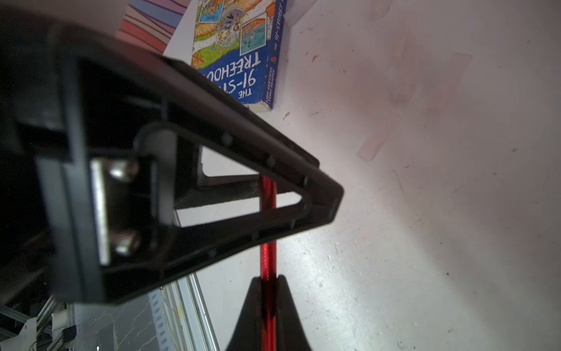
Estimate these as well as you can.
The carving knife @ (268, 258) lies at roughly 90 millimeters from the camera.
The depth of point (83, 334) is 473 millimeters.
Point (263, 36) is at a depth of 233 millimeters.
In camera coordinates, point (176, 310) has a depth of 303 millimeters.
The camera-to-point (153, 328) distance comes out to 328 millimeters.
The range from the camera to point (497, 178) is 134 millimeters.
